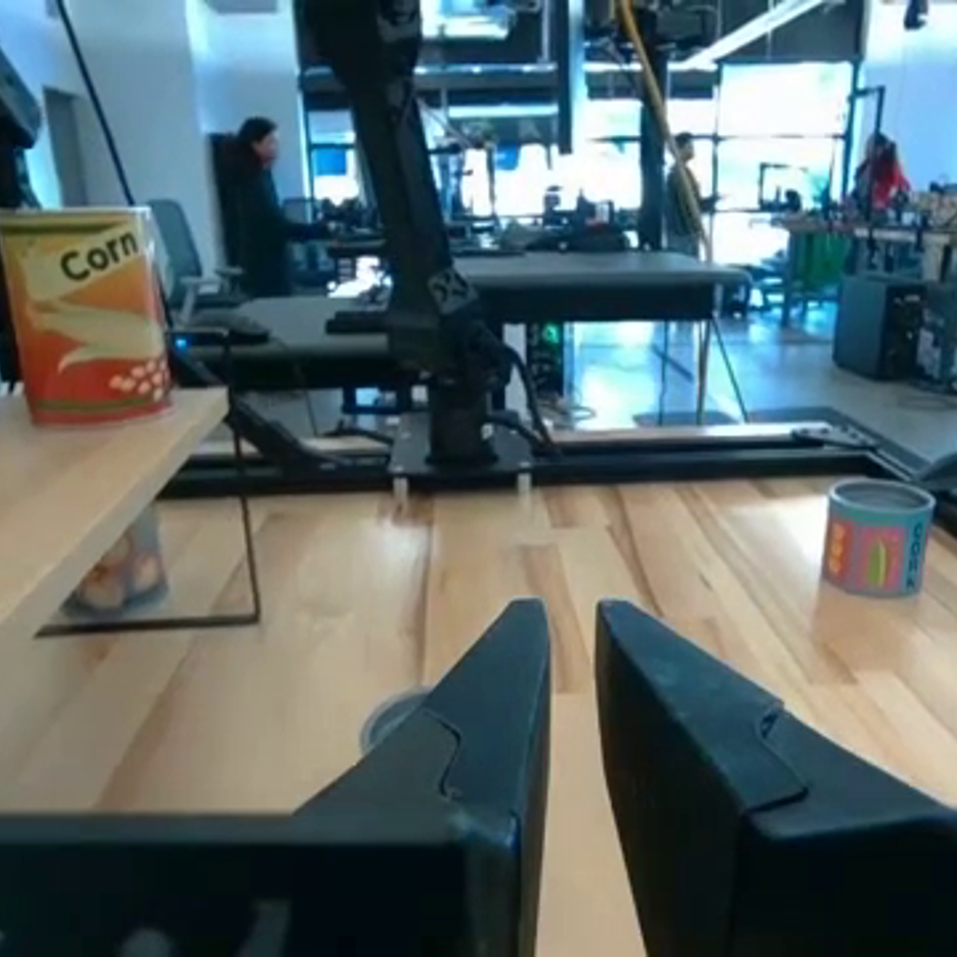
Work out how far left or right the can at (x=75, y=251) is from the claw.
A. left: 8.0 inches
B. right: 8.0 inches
A
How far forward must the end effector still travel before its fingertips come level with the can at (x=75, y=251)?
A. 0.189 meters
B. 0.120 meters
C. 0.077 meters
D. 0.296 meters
D
